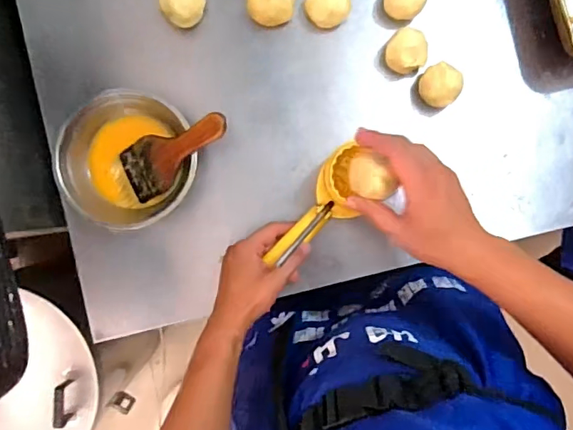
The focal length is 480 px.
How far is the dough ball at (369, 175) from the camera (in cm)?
48.4
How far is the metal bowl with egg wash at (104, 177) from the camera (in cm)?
61.1
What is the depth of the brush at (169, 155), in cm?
58.6
